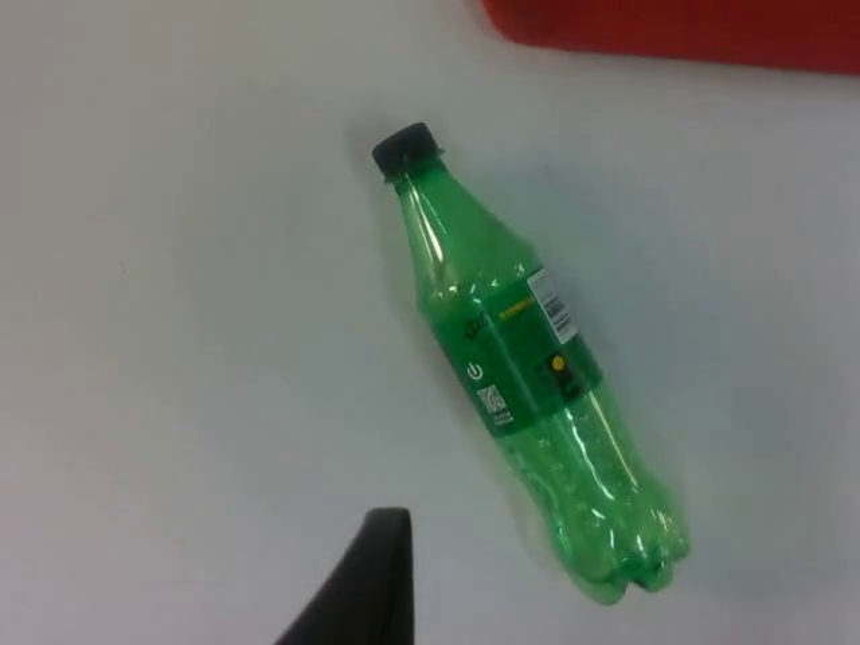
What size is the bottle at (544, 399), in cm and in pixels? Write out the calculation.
True size: about 24.6 cm
Endpoints: (395, 133), (652, 590)
Apparent size = sqrt((652 - 395)^2 + (590 - 133)^2) = 524 px
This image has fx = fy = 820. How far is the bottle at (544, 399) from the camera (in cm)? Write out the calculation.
Depth = focal length * true size / apparent size = 820 * 24.6 / 524 = 38.5 cm
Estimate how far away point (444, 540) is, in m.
0.406
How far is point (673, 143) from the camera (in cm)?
45.2
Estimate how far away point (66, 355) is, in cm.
37.0
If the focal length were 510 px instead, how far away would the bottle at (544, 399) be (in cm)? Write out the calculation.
Depth = focal length * true size / apparent size = 510 * 24.6 / 524 = 23.9 cm
